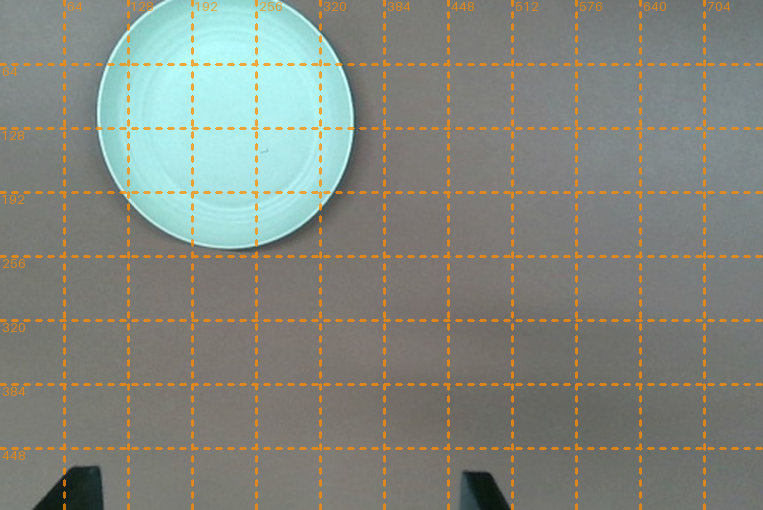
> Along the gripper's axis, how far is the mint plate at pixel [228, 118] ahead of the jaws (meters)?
0.411
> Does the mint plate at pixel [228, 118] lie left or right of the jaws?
left
